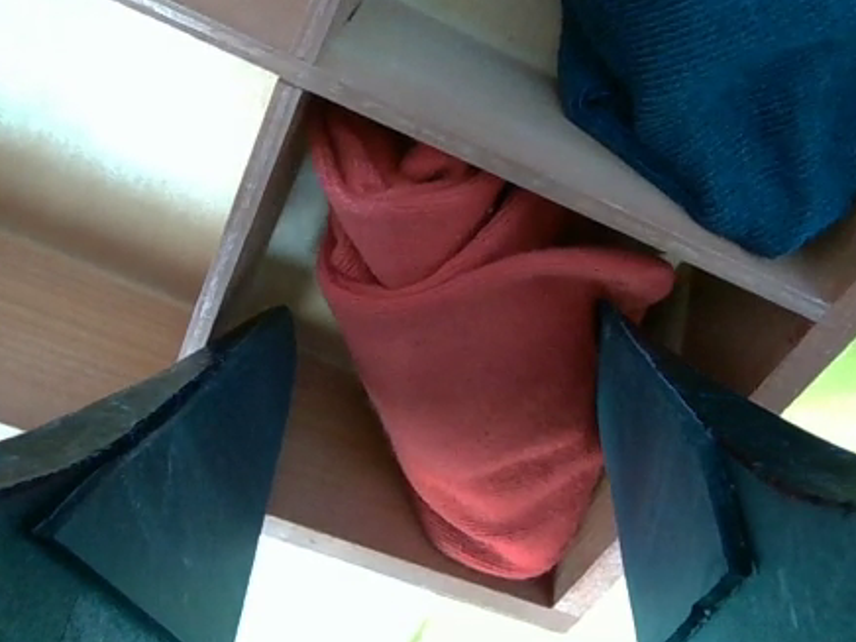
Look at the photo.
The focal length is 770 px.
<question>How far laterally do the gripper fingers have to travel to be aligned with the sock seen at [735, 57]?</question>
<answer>Right by 41 millimeters.</answer>
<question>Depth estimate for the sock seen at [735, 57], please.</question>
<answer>103 millimeters.</answer>
